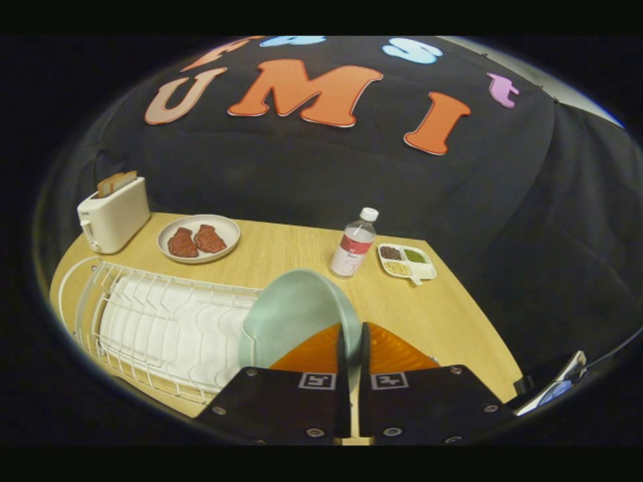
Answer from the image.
Input: What distance separates point (413,363) from the camera? Measure in meters. A rough figure will do.
Output: approximately 0.08 m
Input: What's the as-the-crow-flies distance from point (473,353) to point (378,241)? Measure in meters. A rough figure will do.
Output: approximately 0.47 m
Input: Report the point-to-point distance between point (255,262) and point (309,208). Measure in meters. A rough figure will do.
Output: approximately 0.27 m
Input: Find the depth of point (473,353). Measure in meters. A rough figure will do.
Output: approximately 0.32 m
Input: Judging by depth only, is point (309,208) nearer to the viewer than point (255,262)?
Output: no
Input: Point (378,241) is how far from the camera? Measure in meters. A rough figure will do.
Output: approximately 0.68 m
Input: Tell me if point (199,162) is nearer to the camera than 1 m.
Output: yes
Input: What distance is point (276,193) from the camera at? Measure in meters. A rough figure will do.
Output: approximately 0.61 m
